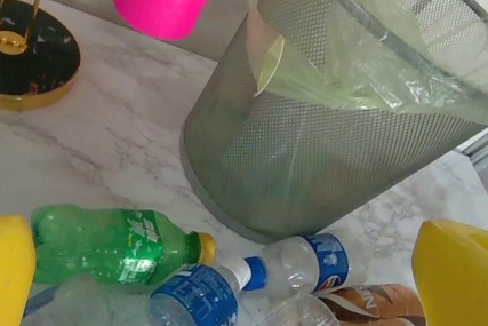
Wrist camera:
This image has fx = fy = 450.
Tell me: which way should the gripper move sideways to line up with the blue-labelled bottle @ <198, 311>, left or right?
left
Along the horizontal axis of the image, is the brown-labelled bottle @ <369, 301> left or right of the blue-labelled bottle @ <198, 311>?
right
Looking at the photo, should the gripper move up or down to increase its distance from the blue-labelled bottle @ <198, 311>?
up
